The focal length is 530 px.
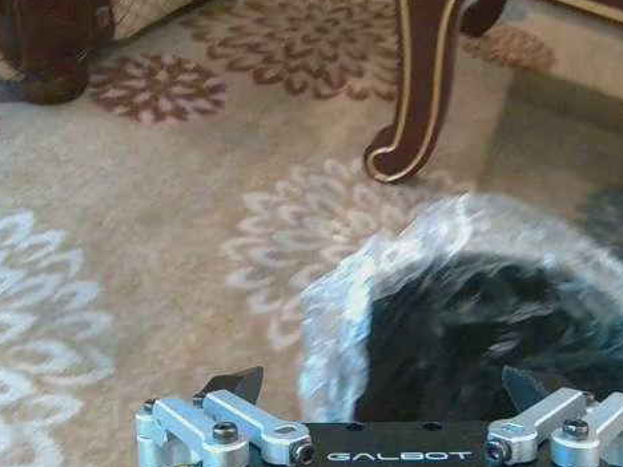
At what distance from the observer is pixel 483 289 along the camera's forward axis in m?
0.301

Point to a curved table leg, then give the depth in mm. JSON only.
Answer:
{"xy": [426, 64], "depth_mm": 669}

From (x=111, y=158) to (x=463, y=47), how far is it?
0.868m

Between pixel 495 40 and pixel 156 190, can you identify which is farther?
pixel 495 40

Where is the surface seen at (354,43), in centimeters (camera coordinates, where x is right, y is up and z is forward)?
(9.6, 40.8, 114.2)

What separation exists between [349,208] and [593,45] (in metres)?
1.069

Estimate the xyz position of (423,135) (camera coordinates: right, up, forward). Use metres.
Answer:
(0.158, 0.137, 0.729)

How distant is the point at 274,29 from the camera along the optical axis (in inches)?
44.35

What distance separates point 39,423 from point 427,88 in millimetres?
572

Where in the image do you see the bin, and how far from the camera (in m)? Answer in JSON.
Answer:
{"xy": [526, 331], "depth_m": 0.302}

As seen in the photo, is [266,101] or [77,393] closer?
[77,393]

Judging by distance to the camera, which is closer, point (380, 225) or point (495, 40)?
point (380, 225)

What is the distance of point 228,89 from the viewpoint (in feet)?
3.038

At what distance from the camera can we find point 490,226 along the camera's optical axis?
0.318 metres

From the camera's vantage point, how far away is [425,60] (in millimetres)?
666

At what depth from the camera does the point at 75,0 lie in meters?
0.755

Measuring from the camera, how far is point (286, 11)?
47.60 inches

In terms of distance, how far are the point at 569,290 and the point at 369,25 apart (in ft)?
3.463

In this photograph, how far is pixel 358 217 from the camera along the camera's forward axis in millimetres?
732
